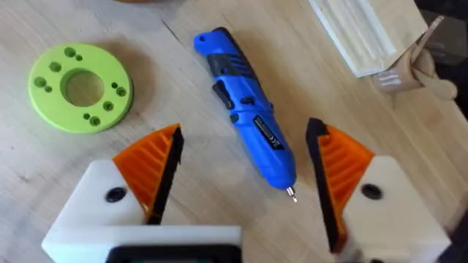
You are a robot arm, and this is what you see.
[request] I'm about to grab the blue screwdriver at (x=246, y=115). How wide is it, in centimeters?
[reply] ~5.1 cm
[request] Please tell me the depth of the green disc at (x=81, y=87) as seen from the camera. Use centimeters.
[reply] ~27.2 cm
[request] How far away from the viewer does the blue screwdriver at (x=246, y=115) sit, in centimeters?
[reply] ~30.0 cm
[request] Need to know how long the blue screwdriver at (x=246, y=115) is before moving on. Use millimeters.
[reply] ~203 mm
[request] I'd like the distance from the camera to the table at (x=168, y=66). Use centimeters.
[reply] ~30.9 cm
